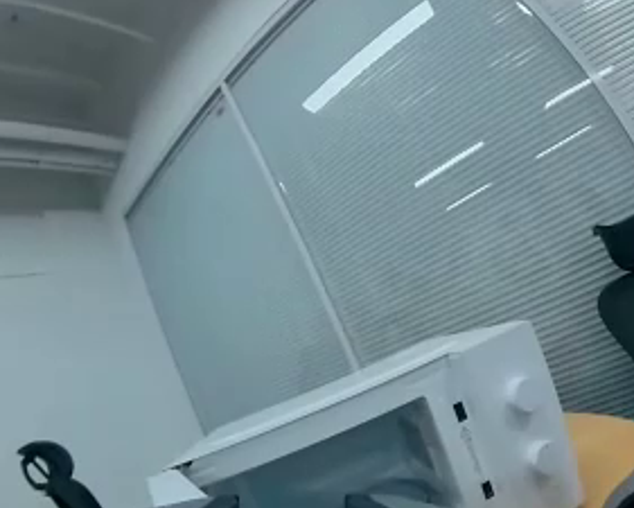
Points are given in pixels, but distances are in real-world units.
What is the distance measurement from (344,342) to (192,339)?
2.844 feet

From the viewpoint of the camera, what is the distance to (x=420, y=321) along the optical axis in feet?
3.467

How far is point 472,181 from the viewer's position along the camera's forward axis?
3.258ft

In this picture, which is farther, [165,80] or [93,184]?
[93,184]

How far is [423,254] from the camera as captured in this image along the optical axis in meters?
1.063

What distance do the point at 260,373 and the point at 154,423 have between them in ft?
2.295

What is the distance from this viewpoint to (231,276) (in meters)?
1.482

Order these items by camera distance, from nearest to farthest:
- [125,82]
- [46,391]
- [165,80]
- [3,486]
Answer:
[3,486] → [46,391] → [165,80] → [125,82]

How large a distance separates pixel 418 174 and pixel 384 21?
1.892ft

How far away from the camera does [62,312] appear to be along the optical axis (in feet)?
5.007

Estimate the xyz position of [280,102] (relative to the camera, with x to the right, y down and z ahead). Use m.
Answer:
(-0.137, -0.610, 1.359)

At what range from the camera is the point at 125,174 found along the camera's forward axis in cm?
193.4

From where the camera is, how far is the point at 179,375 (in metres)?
1.722

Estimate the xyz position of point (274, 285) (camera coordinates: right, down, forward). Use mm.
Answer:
(-171, 123, 1354)

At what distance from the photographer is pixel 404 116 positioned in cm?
110.0

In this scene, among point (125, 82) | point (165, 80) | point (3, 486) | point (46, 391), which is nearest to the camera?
point (3, 486)

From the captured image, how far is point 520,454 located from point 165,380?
5.899ft

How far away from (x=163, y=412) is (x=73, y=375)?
0.507m

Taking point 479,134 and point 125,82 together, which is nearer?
point 479,134

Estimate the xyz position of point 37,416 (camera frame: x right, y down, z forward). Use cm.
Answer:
(-129.8, 69.3, 115.7)

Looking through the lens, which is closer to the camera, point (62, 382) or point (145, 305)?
point (62, 382)

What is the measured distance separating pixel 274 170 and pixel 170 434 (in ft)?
4.590

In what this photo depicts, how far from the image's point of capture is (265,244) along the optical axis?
137.9cm
